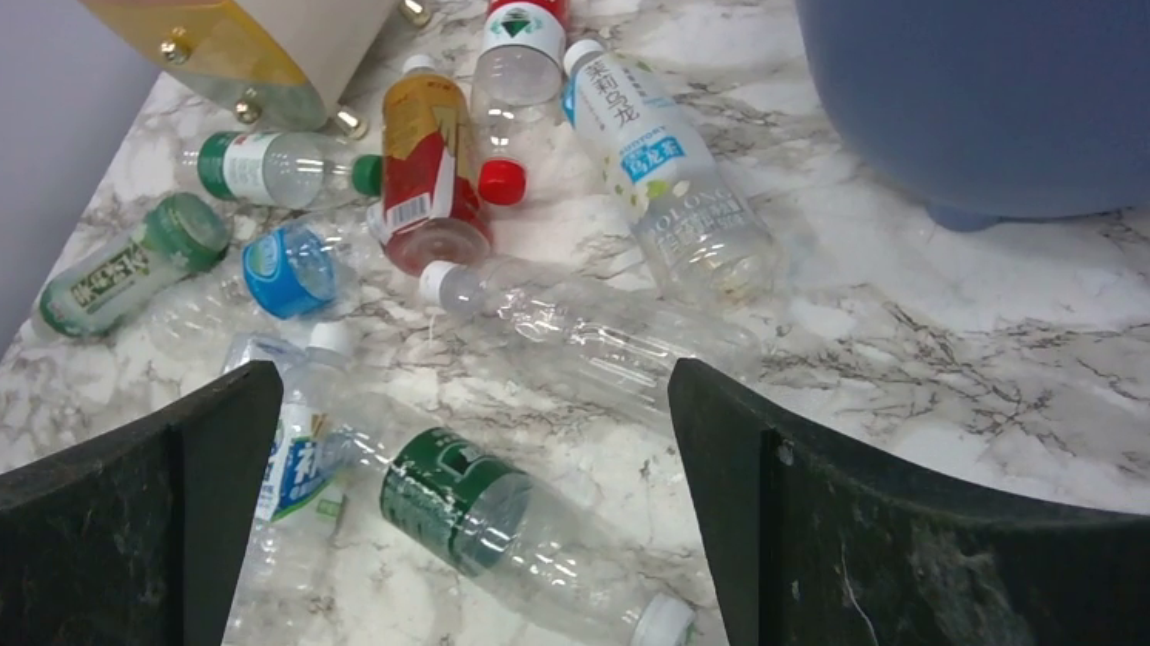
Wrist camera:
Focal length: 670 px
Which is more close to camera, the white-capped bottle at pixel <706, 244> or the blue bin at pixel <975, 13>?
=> blue bin
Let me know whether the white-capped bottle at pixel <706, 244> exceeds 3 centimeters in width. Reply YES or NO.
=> YES
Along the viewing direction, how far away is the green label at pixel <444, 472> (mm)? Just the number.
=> 348
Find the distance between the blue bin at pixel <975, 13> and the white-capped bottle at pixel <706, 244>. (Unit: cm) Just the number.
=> 15
